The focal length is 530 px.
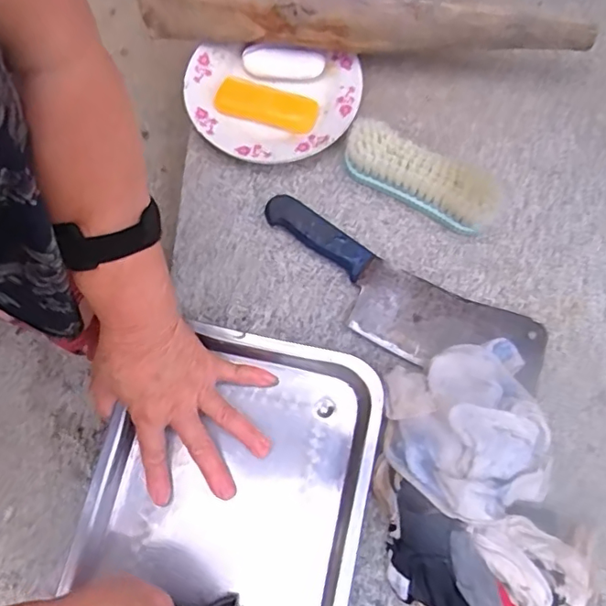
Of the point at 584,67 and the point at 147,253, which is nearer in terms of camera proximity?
the point at 147,253

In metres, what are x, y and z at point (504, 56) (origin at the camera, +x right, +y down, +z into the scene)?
(0.210, -0.256, 0.554)

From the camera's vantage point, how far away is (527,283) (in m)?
0.495

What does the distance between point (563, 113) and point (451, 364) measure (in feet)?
0.997

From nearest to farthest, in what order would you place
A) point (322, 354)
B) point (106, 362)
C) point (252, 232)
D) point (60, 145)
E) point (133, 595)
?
point (60, 145), point (133, 595), point (106, 362), point (322, 354), point (252, 232)

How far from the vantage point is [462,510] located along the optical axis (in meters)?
0.379

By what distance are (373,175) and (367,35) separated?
0.435ft

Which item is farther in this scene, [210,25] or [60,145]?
[210,25]

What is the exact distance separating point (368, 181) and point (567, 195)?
0.619 ft

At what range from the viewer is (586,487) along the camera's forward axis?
0.447 meters

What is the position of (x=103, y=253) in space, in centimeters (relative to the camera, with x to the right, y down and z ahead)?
(-13.5, -3.4, 36.2)

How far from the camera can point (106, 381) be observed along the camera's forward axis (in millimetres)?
424

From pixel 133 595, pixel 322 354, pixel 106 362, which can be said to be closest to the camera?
pixel 133 595

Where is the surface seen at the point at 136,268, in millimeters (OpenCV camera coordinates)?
(-117, -24, 376)

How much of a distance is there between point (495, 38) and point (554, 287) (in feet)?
0.787

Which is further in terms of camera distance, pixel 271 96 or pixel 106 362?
pixel 271 96

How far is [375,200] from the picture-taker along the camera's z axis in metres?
0.517

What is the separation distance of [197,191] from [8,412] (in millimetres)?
293

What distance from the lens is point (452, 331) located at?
1.558 feet

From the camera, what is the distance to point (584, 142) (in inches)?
21.20

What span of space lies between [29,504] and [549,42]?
0.665 m

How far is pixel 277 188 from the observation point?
0.522 meters

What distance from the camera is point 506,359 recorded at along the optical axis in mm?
456
